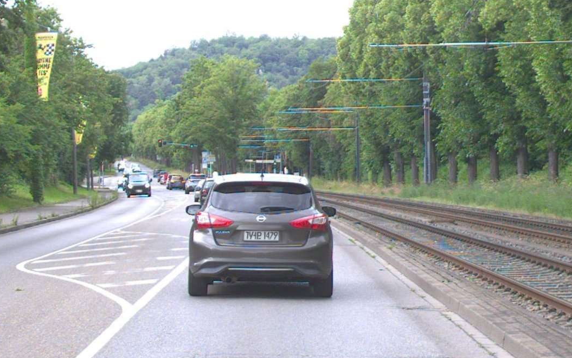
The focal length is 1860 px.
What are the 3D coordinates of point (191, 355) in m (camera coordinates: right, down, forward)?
(-0.79, 1.46, 15.47)

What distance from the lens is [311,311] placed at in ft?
67.1

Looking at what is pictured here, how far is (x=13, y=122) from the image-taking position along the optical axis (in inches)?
3092

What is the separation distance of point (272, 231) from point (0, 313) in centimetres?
340

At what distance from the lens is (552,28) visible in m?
74.2

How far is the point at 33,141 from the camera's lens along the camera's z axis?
80018 mm

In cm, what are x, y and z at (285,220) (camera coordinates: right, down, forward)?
(-1, 48, 2171)

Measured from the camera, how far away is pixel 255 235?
2163 cm

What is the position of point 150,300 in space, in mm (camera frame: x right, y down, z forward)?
(-1582, 1417, 21775)

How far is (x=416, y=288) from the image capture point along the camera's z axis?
2499 cm

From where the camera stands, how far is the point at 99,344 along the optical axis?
1637 cm

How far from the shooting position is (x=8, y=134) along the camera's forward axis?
260 feet

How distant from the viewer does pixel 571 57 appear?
72644 millimetres

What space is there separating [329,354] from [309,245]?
6083 millimetres
